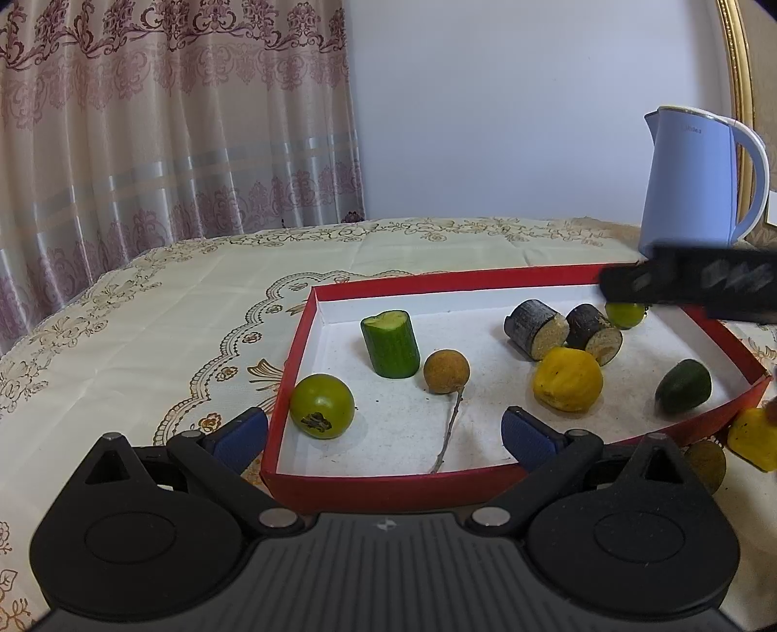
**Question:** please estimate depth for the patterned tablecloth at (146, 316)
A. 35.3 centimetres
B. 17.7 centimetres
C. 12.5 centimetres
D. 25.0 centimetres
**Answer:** A

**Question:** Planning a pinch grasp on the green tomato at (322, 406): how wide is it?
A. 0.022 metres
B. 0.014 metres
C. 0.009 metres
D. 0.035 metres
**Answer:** D

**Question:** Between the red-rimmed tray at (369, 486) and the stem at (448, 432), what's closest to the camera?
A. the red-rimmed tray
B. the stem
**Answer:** A

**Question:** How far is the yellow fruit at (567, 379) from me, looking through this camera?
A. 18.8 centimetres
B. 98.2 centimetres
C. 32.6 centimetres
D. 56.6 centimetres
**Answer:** A

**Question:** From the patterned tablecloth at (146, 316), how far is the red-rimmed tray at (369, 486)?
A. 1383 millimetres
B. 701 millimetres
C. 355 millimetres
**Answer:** C

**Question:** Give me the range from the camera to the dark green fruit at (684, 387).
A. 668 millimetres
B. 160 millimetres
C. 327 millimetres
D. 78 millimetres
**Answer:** B

